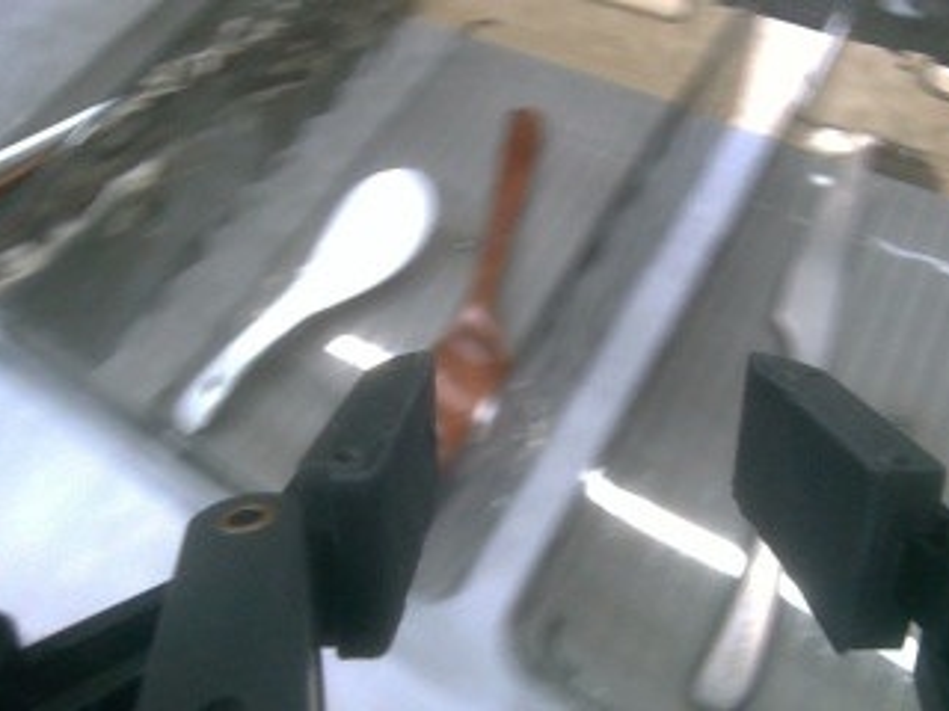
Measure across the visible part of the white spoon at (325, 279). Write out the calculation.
Actual size ~ 14.0 cm
Opposite edges: (177, 428), (426, 179)
Size in pixels = sqrt((426 - 177)**2 + (428 - 179)**2) = 352 px
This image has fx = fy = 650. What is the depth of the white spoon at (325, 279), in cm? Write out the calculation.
Depth = focal length * actual size / size in pixels = 650 * 14.0 / 352 = 25.9 cm
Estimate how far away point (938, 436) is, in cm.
22.6
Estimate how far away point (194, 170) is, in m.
0.314
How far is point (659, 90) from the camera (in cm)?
30.5
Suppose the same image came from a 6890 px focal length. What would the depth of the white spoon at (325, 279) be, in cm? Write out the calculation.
Depth = focal length * actual size / size in pixels = 6890 * 14.0 / 352 = 274.0 cm
